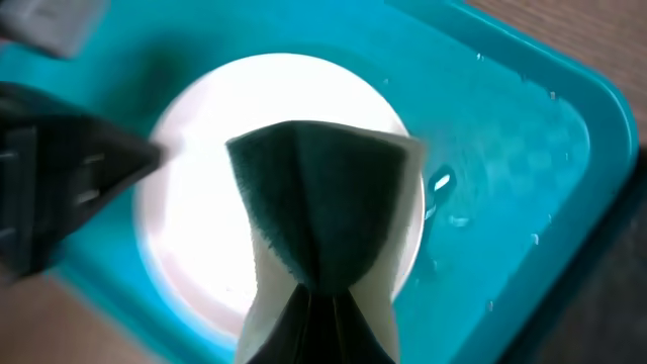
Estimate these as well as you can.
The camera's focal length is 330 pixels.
- How far back from the lens is pixel 596,320?
- 7.6 inches.
- the depth at the teal tray floor located at 505,152?
- 8.0 inches.
- How much deeper does the plate located at 202,202 sit in the image than pixel 546,142?
- 1.6 inches.
- From the plate located at 202,202, how far is pixel 618,204?
- 10.4 inches.
- Estimate the real-world distance between the teal tray floor located at 505,152 and pixel 45,165.
- 9.5 inches.
- depth from camera for pixel 340,110
- 8.2 inches.
- From this vantage point, how far off is pixel 45,165?
- 5.4 inches.
